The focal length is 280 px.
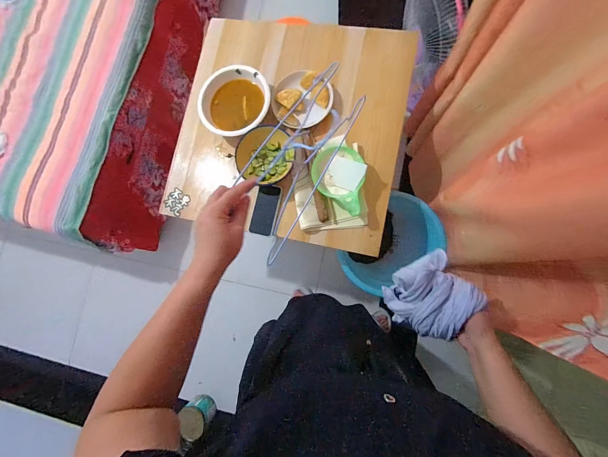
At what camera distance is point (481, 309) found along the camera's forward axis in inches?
16.87

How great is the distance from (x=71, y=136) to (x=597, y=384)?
1.46 metres

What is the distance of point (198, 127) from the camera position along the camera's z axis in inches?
35.96

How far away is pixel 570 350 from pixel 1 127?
5.630ft

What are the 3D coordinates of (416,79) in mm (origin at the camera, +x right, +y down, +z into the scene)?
(478, -635, 1174)

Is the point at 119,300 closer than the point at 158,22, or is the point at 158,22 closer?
the point at 158,22

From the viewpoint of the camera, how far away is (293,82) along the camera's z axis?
0.85 metres

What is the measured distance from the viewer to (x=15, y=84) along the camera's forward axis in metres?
1.06

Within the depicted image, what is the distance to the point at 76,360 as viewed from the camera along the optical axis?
1.38m

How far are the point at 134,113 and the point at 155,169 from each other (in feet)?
0.80

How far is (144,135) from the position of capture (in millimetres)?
1187

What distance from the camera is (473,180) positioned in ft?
1.72

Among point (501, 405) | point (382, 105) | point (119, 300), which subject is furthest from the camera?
point (119, 300)

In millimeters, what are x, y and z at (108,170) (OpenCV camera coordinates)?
(-754, -225, 1063)

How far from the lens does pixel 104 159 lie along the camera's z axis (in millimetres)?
1043

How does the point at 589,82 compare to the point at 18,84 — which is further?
the point at 18,84

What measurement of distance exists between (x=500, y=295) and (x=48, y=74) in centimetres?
168.7

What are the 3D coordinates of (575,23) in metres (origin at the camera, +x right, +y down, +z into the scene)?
(0.436, -0.330, 0.442)

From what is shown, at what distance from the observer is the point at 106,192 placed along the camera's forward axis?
1065 millimetres

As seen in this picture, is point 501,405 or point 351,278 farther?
point 351,278

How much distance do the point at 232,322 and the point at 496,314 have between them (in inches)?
43.93

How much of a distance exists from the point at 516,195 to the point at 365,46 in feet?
2.26

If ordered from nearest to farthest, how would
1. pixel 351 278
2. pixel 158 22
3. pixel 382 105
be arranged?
pixel 382 105 → pixel 351 278 → pixel 158 22
